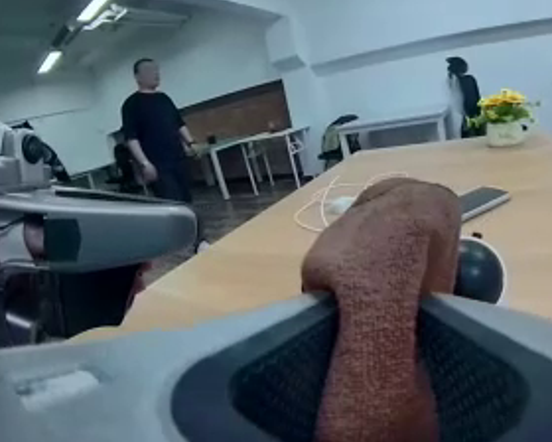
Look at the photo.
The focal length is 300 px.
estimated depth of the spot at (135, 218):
0.15 metres.
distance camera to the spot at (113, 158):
6.58 metres.
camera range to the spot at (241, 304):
0.43 metres.
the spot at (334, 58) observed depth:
3.06 metres.
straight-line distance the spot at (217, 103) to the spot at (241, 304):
4.45 metres.
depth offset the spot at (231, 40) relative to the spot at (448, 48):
1.49 metres.
